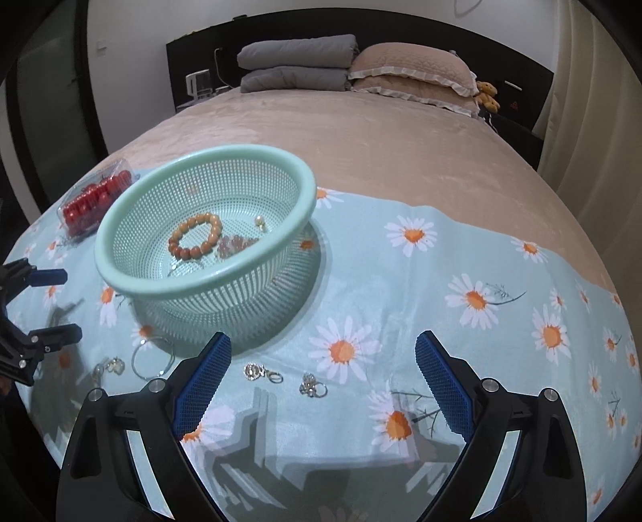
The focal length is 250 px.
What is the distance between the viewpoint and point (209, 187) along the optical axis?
0.271m

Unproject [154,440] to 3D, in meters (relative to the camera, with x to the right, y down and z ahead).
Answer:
(-0.044, 0.046, 0.043)

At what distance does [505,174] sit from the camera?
0.423 m

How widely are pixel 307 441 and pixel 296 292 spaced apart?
0.124m

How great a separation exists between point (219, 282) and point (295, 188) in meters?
0.123

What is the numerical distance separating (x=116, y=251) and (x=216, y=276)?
0.430 ft

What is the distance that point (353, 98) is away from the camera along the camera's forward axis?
0.828 m

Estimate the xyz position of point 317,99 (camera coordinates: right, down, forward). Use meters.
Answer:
(-0.009, -0.643, 0.791)

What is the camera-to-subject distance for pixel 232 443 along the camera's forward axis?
12.9cm

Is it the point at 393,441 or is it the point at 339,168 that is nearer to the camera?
the point at 393,441

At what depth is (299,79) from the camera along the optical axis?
3.275 ft

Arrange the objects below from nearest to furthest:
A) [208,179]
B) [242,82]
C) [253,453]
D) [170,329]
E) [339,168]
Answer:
[253,453], [170,329], [208,179], [339,168], [242,82]

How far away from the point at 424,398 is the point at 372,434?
0.047 m

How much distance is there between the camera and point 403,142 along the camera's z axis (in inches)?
18.33

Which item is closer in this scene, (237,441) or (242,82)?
(237,441)

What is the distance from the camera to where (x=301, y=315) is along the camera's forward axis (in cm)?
20.3

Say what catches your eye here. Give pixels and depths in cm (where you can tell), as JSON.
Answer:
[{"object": "orange bead bracelet", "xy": [196, 236]}, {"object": "daisy-print cloth", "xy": [401, 281], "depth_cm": 21.8}, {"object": "pale pink bead strand", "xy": [237, 245]}, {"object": "bed", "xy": [361, 140], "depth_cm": 45.3}, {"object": "mint-green perforated basket", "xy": [120, 224], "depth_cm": 18.4}]

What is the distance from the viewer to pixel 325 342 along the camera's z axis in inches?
7.40
